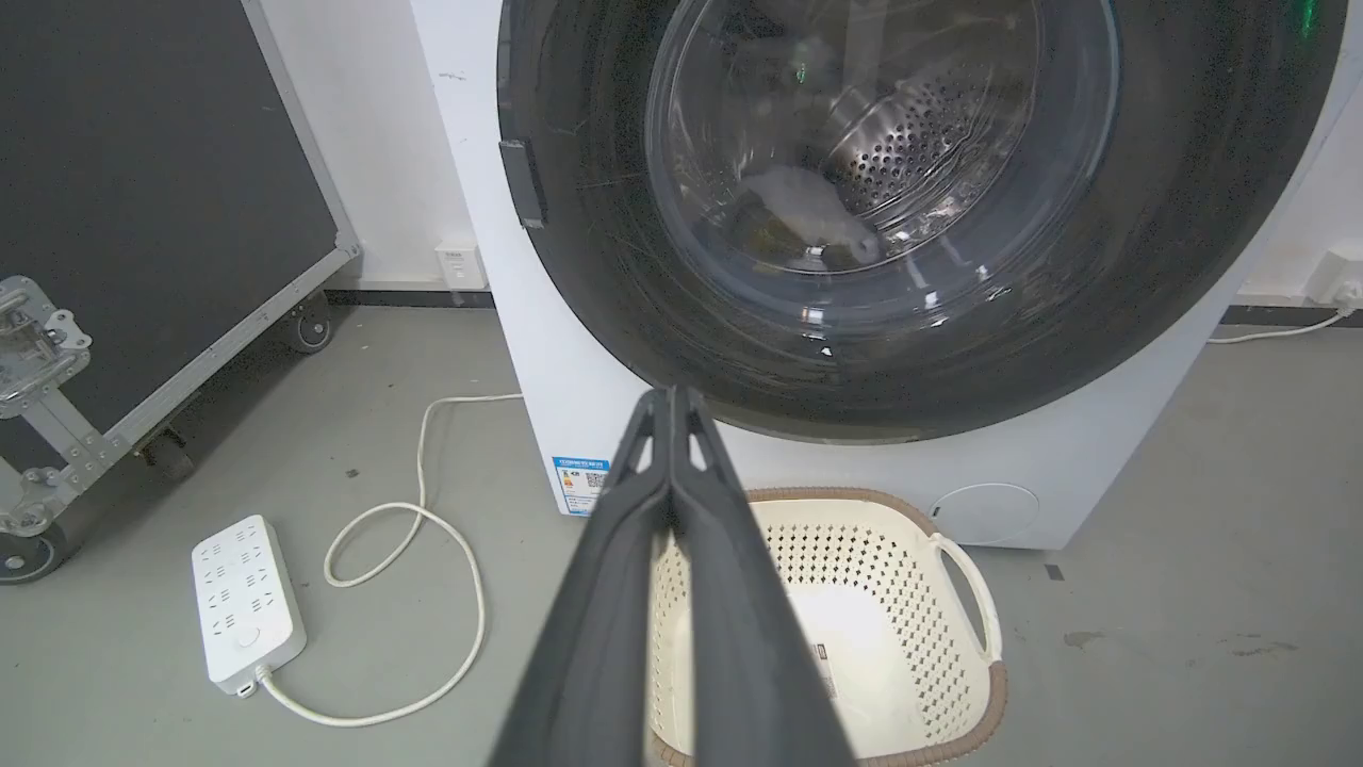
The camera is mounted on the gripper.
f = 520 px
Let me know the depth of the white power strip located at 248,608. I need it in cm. Approx. 60.2 cm
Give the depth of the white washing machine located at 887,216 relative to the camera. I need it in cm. Approx. 41.2 cm
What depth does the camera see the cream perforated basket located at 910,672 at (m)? Approx. 0.508 m
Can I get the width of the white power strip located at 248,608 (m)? Approx. 0.113 m
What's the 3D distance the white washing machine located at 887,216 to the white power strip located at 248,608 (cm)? Approx. 81.7 cm
